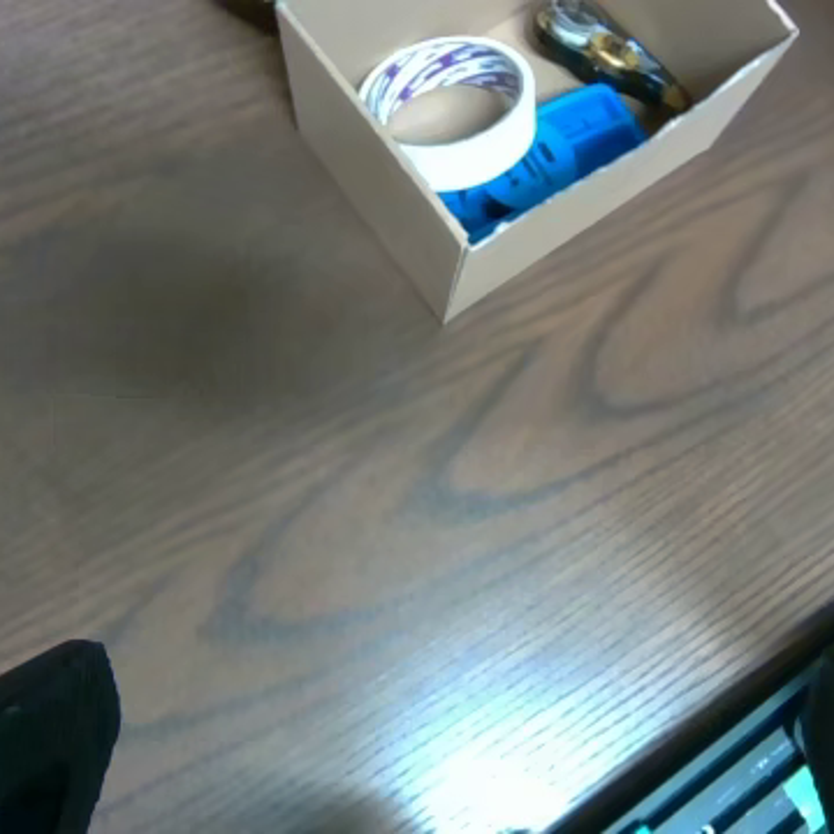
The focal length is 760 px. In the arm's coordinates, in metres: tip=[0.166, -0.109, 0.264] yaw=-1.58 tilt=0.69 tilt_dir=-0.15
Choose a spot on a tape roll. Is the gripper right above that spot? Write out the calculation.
Tape roll: pixel (445, 61)
Where the gripper would land: (391, 614)
Offset right in the picture ≈ 0.021 m
Offset up in the picture ≈ 0.290 m
Picture right, in the arm's axes = (cos(yaw), sin(yaw)) = (cos(-1.58), sin(-1.58)) = (-0.009, -1.000)
Picture up, in the arm's axes = (-sin(yaw), cos(yaw)) = (1.000, -0.009)
Move = offset right * picture right + offset up * picture up = 0.021 * (-0.009, -1.000) + 0.290 * (1.000, -0.009) = (0.290, -0.024) m
Target = tip + move = (0.166, -0.109) + (0.290, -0.024) = (0.456, -0.133) m
Length of the move = sqrt(0.290^2 + (-0.024)^2) = 0.291 m
Lined up (within 0.02 m)? 0.291 >= 0.02, so no
